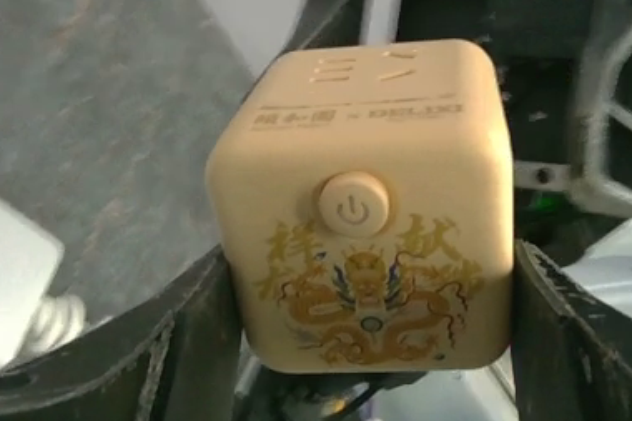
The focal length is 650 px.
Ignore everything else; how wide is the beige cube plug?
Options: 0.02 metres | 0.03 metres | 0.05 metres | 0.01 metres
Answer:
0.05 metres
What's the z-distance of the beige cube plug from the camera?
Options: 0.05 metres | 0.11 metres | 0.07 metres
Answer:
0.11 metres
